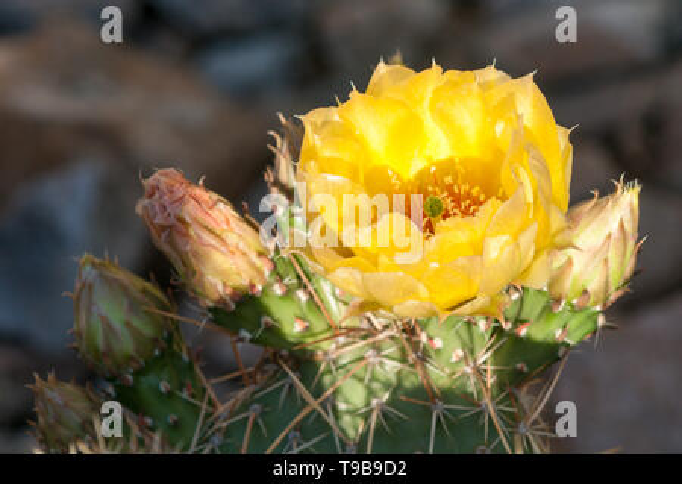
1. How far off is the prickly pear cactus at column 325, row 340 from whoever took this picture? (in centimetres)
33.7 cm
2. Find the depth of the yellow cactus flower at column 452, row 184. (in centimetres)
31.1 cm
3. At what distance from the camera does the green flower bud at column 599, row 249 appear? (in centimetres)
31.1 cm
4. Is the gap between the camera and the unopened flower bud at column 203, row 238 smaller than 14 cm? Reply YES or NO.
NO
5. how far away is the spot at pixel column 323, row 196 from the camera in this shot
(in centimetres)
28.8 cm
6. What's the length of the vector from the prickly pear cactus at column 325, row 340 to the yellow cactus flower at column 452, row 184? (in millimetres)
60 mm
